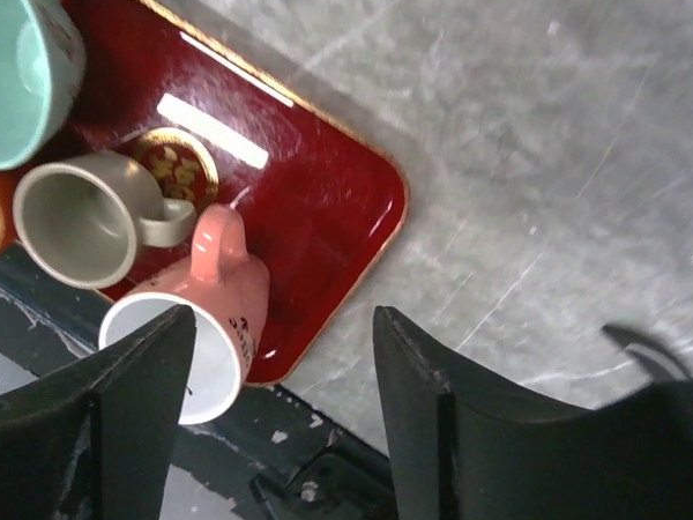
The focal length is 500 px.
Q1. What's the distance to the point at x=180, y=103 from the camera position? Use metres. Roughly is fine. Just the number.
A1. 0.26

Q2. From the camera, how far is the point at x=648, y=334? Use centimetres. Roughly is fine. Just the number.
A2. 28

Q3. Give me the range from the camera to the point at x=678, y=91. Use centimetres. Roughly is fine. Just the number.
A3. 23

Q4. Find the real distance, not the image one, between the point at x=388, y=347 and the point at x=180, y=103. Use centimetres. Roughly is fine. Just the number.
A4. 20

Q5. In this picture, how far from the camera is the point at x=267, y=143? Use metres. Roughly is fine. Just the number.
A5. 0.27

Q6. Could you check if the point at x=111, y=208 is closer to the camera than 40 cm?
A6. Yes

